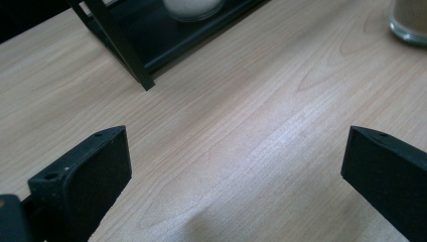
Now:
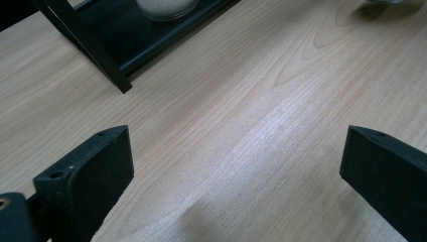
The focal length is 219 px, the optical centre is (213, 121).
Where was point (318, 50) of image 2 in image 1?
[345, 57]
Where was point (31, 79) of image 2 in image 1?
[60, 72]
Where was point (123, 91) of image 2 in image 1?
[146, 88]
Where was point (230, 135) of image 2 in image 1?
[250, 138]
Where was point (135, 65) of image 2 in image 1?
[159, 63]
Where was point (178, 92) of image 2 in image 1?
[200, 92]
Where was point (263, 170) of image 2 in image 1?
[283, 175]
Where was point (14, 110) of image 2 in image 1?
[44, 101]
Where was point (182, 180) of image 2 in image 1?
[201, 179]
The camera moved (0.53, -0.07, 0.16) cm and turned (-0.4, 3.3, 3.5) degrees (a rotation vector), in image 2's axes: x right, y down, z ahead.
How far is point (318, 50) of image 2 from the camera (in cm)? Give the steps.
In image 1: (345, 57)
Lens distortion: small
Without the rotation = (345, 57) rotated by (0.4, -3.3, -3.5) degrees = (325, 50)
Parallax in x = 325 - 318 = 7 px, too small to triangulate
Depth ≈ 15.8 cm
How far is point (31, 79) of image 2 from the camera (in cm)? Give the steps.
In image 1: (60, 72)
Lens distortion: small
Without the rotation = (60, 72) rotated by (0.4, -3.3, -3.5) degrees = (37, 78)
Parallax in x = 37 - 31 = 6 px, too small to triangulate
Depth ≈ 24.1 cm
